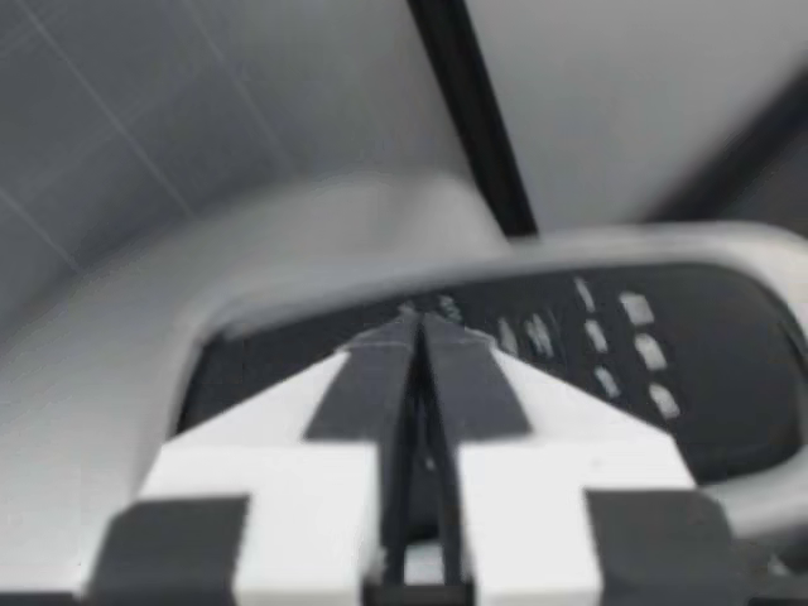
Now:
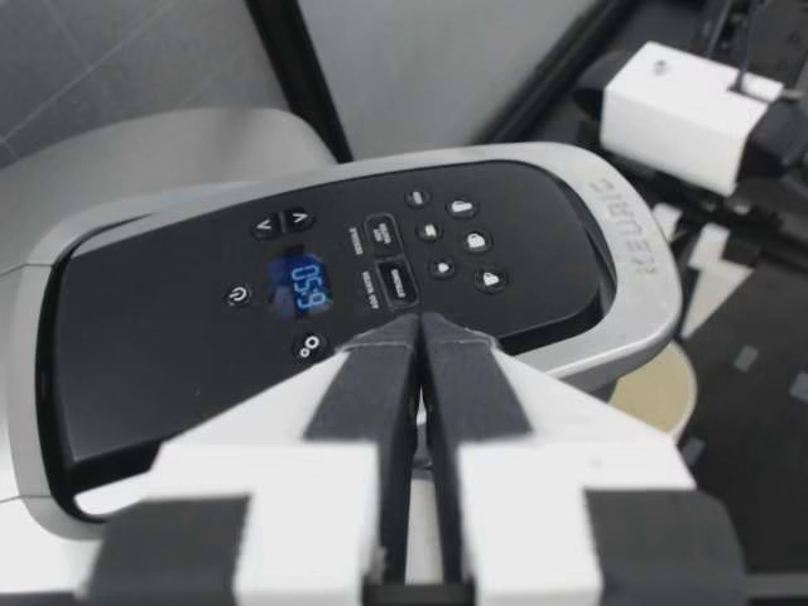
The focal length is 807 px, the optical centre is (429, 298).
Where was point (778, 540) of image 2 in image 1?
out of view
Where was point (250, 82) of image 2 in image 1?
[429, 140]
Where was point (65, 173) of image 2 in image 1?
[227, 244]
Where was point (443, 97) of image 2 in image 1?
[638, 150]
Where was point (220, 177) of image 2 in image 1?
[377, 258]
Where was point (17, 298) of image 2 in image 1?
[164, 378]
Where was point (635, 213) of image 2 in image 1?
out of view
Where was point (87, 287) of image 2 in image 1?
[230, 375]
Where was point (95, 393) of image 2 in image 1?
hidden
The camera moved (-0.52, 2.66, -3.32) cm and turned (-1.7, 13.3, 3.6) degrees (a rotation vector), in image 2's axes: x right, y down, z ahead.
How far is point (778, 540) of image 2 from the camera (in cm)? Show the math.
Same point in image 1: out of view, so can't triangulate
Depth by eye ~ 47.6 cm
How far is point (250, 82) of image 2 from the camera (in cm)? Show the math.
Same point in image 1: (429, 140)
Lens distortion: small
With the camera's turn undone = (429, 140) rotated by (1.7, -13.3, -3.6) degrees = (226, 116)
Parallax in y = 116 - 82 = 34 px
Pixels from centre = 116 - 298 = -182 px
Depth = (focal length * move down - pixels from centre * move ahead) / parallax = (807 * 2.66 - (-182) * (-3.32)) / 34 = (2146.62 - 604.24) / 34 = 1542.38 / 34 = 45.4 cm
